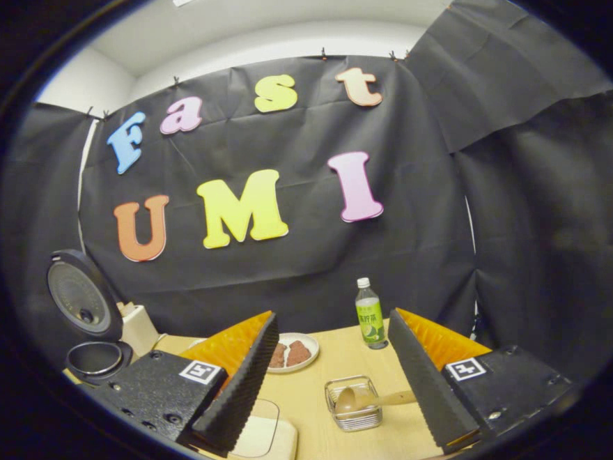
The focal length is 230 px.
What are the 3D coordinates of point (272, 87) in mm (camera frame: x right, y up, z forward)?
(-179, 742, 824)

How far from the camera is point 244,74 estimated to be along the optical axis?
0.810m

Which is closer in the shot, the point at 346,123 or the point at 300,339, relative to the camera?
the point at 300,339

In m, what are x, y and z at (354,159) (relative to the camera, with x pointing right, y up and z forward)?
(0.185, 0.311, 0.817)

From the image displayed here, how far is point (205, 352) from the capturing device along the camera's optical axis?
0.088 m

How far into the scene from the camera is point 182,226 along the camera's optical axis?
2.672ft

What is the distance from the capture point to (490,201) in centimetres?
62.4

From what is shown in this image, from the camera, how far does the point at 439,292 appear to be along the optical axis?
2.491ft

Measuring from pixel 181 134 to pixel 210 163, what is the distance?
24.2 cm

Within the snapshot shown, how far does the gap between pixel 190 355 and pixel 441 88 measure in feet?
3.739

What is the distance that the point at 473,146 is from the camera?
62.7 cm

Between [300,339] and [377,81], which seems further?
[377,81]

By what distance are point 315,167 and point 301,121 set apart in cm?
25.1

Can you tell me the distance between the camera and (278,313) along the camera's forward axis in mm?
817

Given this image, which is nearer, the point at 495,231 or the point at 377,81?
the point at 495,231

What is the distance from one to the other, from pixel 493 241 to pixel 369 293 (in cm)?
59.2

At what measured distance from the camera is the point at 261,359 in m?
0.102

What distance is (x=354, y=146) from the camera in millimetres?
821

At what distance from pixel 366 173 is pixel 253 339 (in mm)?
811

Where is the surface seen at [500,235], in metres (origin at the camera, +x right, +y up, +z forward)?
(0.720, -0.025, 0.598)

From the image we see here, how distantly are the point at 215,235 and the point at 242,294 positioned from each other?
0.918ft
